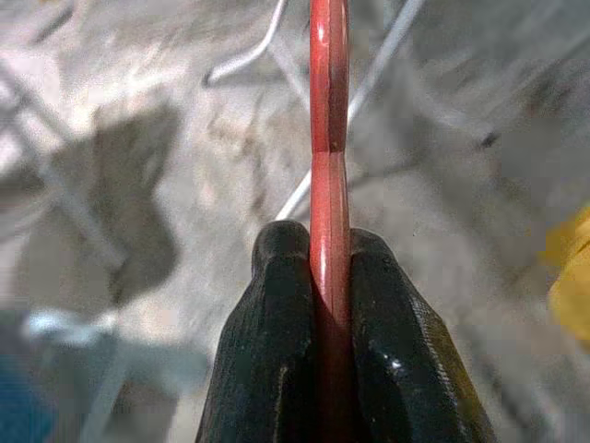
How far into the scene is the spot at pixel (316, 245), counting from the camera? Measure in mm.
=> 76 millimetres
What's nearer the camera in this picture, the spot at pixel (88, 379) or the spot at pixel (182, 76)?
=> The spot at pixel (88, 379)
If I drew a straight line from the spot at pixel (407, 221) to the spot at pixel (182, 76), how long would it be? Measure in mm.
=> 752 millimetres
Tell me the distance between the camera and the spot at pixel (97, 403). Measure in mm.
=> 420 millimetres
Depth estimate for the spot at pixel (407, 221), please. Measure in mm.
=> 821 millimetres
